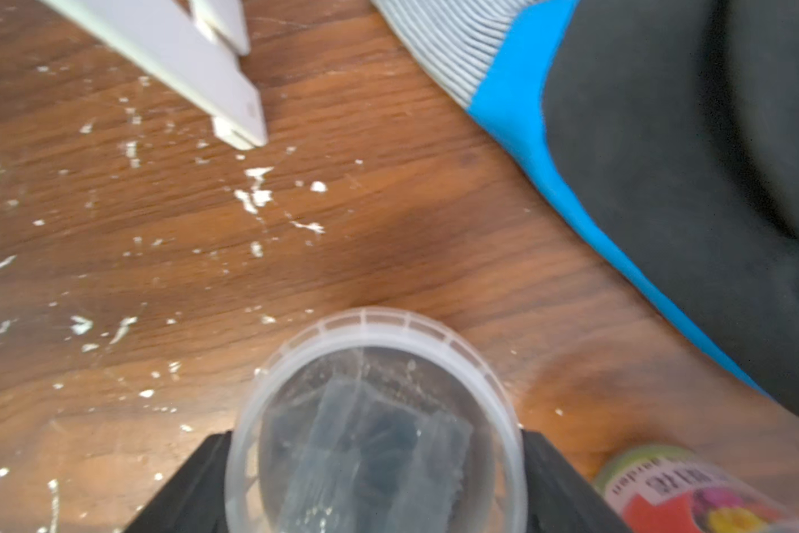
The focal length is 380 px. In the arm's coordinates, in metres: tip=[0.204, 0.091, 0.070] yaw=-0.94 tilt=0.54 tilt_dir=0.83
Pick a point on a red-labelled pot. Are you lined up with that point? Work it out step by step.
Red-labelled pot: at (682, 504)
Spot straight below the gripper: (391, 387)
Offset right in the image ≈ 0.089 m
Offset up in the image ≈ -0.022 m
Image right, in the arm's axes = (cos(yaw), sin(yaw)) = (cos(-0.94), sin(-0.94)) = (0.590, -0.808)
Image up, in the arm's axes = (-sin(yaw), cos(yaw)) = (0.808, 0.590)
Move = offset right · image right + offset up · image up = 0.089 · (0.590, -0.808) + (-0.022) · (0.808, 0.590) = (0.035, -0.085) m
Goal = tip + move = (0.204, 0.091) + (0.035, -0.085) = (0.239, 0.006) m
Length of the move = √(0.035² + (-0.085)²) = 0.092 m
Lined up (within 0.02 m)? 0.092 ≥ 0.02, so no
